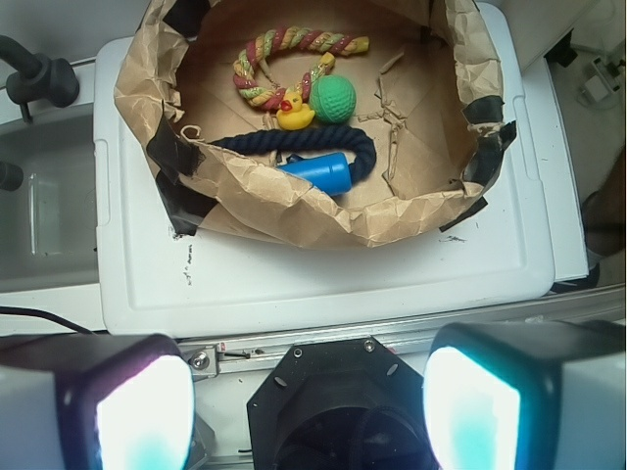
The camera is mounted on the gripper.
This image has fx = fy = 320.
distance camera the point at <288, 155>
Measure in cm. approximately 28.7 centimeters
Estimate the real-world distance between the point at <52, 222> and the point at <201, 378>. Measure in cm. approximately 21.2 centimeters
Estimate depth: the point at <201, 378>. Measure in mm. approximately 276 millimeters
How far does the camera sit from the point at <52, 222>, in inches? approximately 12.0 inches
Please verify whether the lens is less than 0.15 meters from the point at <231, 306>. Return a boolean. false
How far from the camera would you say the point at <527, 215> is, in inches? approximately 11.0 inches
